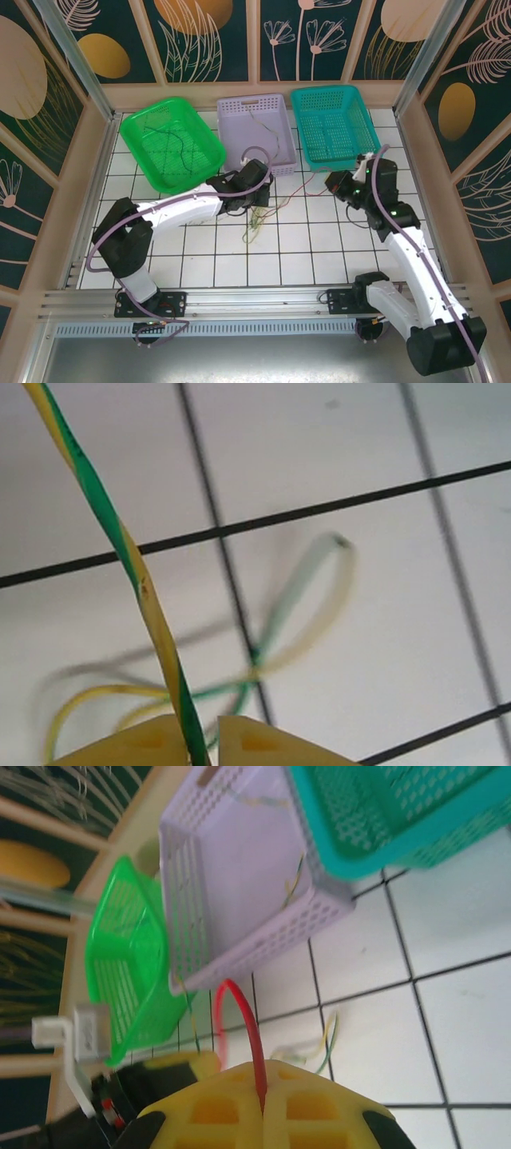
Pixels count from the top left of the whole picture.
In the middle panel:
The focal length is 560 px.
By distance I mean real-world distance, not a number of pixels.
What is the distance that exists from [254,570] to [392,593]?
0.061m

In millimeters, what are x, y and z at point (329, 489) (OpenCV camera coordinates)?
(30, -35, 228)

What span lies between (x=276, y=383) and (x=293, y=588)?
3.29 inches

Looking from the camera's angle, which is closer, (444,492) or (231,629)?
(231,629)

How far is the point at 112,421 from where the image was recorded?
0.198 m

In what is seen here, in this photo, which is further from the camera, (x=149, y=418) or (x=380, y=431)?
(x=380, y=431)

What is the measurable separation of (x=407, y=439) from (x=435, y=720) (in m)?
0.118

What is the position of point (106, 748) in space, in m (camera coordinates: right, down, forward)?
(-0.021, 0.025, 0.078)

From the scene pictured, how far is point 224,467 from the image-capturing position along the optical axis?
0.697 ft

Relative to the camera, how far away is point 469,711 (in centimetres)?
24.2

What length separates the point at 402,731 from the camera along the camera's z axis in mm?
230

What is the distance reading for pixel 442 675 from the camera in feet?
0.785

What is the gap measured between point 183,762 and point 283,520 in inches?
6.03

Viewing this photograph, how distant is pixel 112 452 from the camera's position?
197mm

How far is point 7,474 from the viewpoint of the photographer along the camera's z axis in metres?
0.183

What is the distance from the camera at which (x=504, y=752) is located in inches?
9.71

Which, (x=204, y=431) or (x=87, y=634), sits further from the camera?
(x=204, y=431)
